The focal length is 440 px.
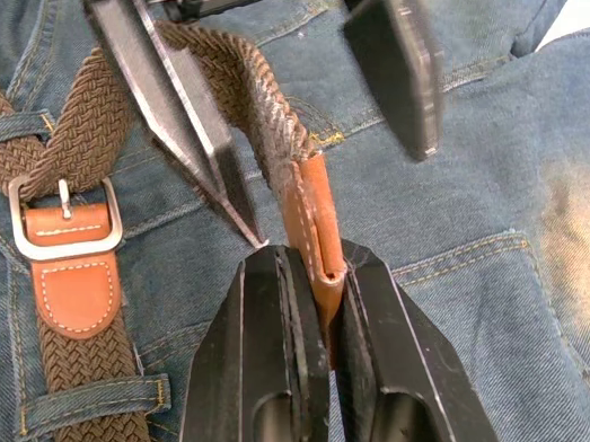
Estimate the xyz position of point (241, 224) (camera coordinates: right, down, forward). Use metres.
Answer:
(-0.014, 0.001, 0.112)

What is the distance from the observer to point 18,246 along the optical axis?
16.1 cm

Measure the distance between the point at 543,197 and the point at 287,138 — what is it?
24.2 centimetres

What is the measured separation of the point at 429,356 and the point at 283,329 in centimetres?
2.1

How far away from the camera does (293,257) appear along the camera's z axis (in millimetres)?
77

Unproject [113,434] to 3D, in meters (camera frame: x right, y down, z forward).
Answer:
(-0.063, 0.074, 0.147)

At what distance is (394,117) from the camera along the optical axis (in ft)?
0.436

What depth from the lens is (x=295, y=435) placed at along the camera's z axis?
62 mm

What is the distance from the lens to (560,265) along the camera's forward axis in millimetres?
251

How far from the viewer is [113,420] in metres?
0.149

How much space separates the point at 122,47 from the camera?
0.099 metres

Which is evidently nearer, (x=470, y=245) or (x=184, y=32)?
(x=184, y=32)

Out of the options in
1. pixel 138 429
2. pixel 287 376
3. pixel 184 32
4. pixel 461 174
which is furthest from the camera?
pixel 461 174

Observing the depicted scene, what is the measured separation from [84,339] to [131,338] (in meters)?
0.019

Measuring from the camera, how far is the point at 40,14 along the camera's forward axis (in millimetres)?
254

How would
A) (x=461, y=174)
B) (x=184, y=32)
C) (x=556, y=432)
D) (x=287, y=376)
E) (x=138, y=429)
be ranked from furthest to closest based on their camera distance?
(x=461, y=174)
(x=556, y=432)
(x=138, y=429)
(x=184, y=32)
(x=287, y=376)

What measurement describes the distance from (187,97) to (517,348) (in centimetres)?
19.9

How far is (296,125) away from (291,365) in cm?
4.3

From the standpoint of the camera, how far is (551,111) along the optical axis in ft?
0.999

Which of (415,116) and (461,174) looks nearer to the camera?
(415,116)

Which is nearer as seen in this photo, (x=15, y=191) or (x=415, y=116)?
(x=415, y=116)

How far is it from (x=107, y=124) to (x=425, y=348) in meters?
0.138

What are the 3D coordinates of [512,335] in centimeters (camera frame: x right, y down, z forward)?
(10.7, 5.7, 22.1)
